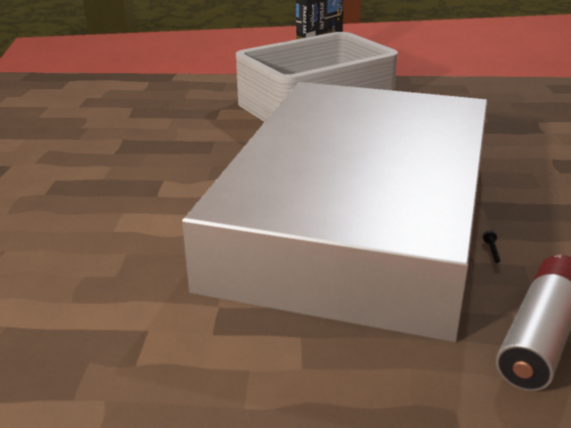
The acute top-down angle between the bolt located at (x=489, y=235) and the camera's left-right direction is 85 deg.
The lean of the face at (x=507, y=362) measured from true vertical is 0 deg.
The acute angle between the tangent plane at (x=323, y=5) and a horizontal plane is 90 deg.
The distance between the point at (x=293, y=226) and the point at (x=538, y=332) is 105 millimetres.
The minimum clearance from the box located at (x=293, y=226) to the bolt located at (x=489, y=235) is 7 millimetres.
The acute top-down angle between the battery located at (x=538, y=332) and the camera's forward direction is 32 deg.
